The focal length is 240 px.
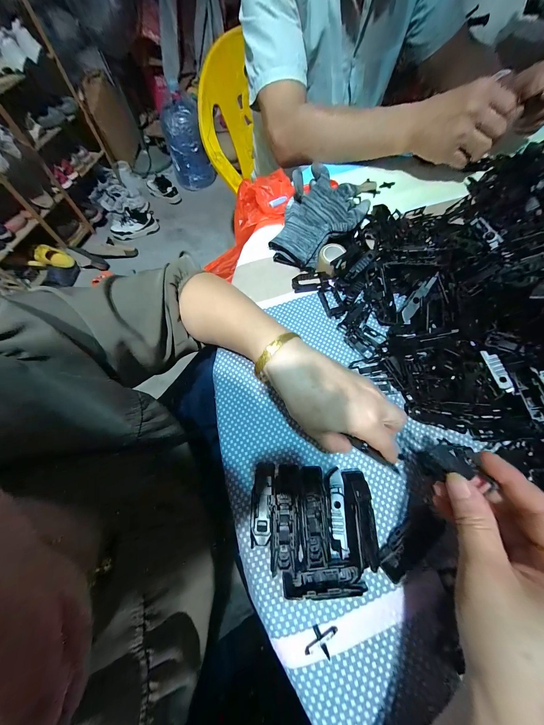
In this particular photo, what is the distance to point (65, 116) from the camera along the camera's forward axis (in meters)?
1.436

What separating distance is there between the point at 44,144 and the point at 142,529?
7.847 ft

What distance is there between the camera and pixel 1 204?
1.267 meters

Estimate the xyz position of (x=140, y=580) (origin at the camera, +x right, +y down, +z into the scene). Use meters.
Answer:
(-0.112, 0.186, 0.205)

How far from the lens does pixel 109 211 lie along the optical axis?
5.563 feet

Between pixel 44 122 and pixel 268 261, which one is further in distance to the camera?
pixel 44 122

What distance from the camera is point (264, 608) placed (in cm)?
20.0

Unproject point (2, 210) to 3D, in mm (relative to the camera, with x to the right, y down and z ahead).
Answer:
(-1433, -809, 1282)

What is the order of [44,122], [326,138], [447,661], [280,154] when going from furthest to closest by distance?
1. [44,122]
2. [280,154]
3. [326,138]
4. [447,661]

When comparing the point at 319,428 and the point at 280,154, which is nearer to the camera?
the point at 319,428

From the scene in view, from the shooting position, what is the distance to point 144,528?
0.740ft

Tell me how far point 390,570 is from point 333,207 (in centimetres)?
41.3

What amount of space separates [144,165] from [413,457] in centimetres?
281.5

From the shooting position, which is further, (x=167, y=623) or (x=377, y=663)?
(x=167, y=623)

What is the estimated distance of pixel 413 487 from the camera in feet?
0.741

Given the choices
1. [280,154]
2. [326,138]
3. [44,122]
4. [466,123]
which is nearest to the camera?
[466,123]

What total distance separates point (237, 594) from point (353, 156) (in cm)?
75.1

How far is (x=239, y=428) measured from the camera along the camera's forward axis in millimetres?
258

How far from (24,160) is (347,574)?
2.114 m

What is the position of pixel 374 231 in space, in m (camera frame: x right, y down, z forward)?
(0.153, -0.194, 0.358)

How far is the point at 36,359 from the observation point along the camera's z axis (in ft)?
0.516

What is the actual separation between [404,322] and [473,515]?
0.202 m

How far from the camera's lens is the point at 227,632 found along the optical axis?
0.317m
